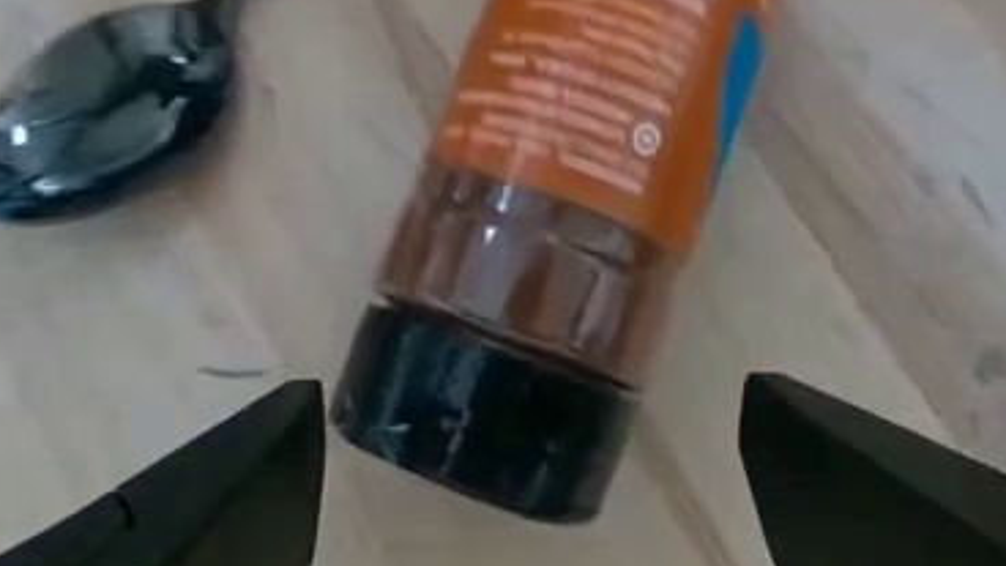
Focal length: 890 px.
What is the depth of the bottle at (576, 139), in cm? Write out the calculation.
True size ≈ 3.9 cm
Opposite edges: (454, 95), (711, 188)
Size in pixels = √((711 - 454)² + (188 - 95)²) = 273 px
Distance from the camera = focal length × true size / size in pixels = 890 × 3.9 / 273 = 12.7 cm
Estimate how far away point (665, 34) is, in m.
0.12
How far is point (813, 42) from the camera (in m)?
0.16
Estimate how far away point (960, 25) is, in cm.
15.8
